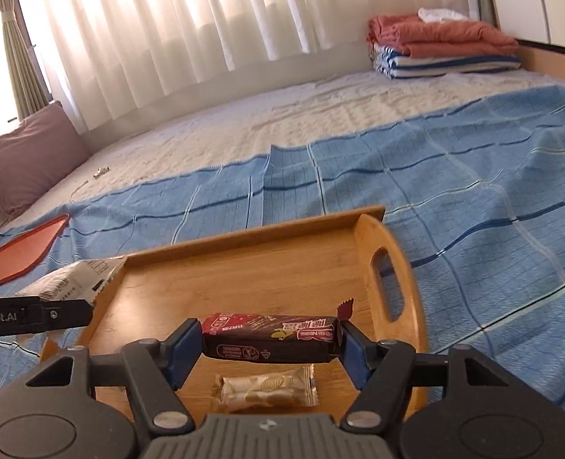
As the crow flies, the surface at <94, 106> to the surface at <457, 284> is 175.7 cm.
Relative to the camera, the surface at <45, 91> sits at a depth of 134.3 cm.
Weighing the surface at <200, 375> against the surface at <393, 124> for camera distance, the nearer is the surface at <200, 375>.
